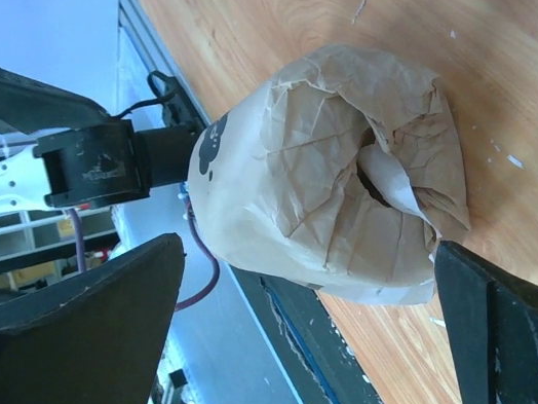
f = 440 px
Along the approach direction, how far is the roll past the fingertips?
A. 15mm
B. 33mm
B. 33mm
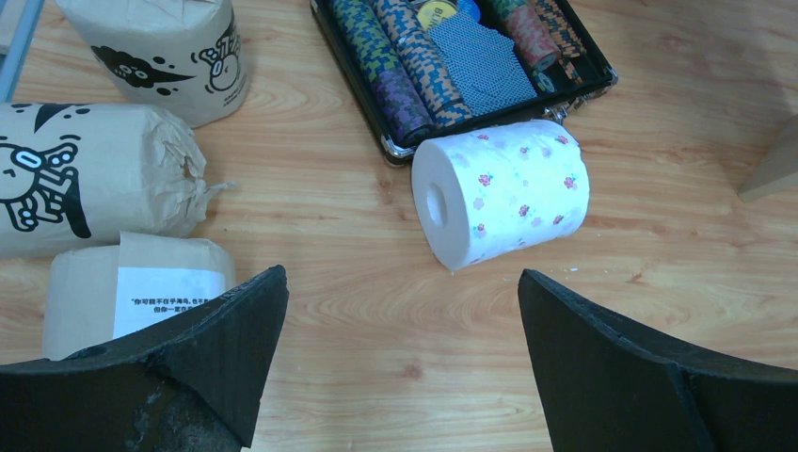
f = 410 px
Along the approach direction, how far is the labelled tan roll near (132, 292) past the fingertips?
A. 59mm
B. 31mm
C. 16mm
B. 31mm
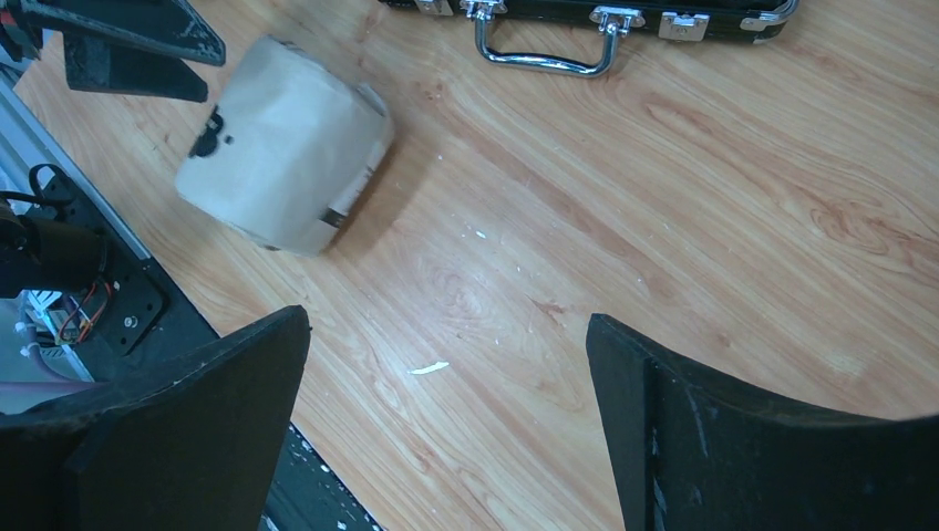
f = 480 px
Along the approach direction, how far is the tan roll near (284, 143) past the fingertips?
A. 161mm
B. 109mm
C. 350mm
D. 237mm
A. 161mm
